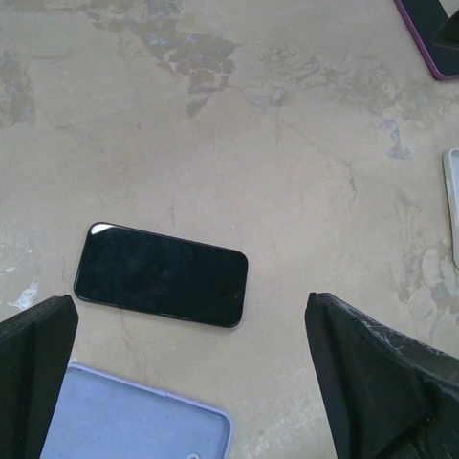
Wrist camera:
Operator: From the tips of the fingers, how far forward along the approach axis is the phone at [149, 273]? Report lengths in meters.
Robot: 0.135 m.
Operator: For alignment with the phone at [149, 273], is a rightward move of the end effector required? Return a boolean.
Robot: False
